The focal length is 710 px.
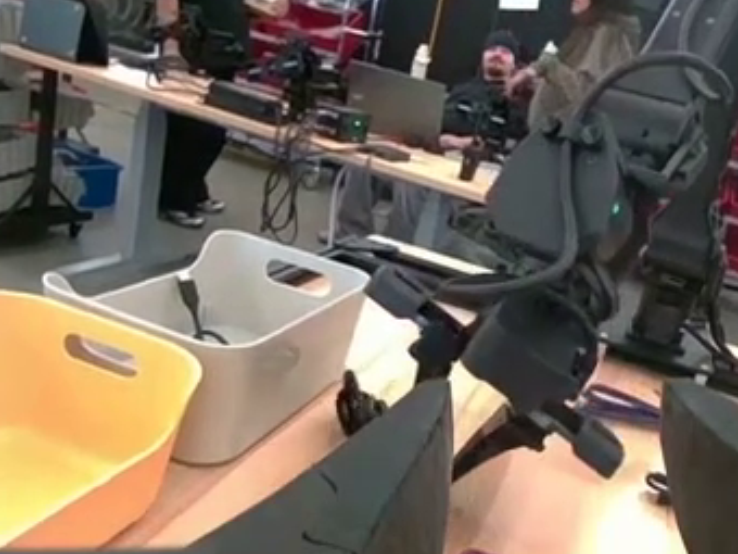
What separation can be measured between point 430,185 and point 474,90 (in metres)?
0.678

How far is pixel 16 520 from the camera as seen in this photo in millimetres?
360

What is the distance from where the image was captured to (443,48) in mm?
4757

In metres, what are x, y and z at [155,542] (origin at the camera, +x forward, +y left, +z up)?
(0.362, 0.102, -0.129)

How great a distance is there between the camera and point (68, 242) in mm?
3210

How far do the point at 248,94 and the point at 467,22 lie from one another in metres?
2.868

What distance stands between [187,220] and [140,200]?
467 mm

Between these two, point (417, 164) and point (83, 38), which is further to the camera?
point (83, 38)

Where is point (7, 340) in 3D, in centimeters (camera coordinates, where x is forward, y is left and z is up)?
(41.7, 19.1, -3.4)

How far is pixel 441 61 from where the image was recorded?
4772 mm

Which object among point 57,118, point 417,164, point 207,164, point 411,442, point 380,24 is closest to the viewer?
point 411,442

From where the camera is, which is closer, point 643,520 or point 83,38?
point 643,520

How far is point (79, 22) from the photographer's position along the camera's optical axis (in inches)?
98.49

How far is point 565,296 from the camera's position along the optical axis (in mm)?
352

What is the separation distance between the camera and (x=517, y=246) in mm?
347

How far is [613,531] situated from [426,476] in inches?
15.73

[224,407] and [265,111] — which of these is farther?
[265,111]

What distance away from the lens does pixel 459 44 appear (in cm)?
472.7

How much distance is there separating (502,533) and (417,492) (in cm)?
36.2

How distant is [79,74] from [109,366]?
7.539 ft

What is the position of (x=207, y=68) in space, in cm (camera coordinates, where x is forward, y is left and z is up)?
(301.0, 63.1, 83.9)

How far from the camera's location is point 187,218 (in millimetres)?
3478

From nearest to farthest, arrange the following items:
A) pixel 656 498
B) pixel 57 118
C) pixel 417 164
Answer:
pixel 656 498, pixel 417 164, pixel 57 118
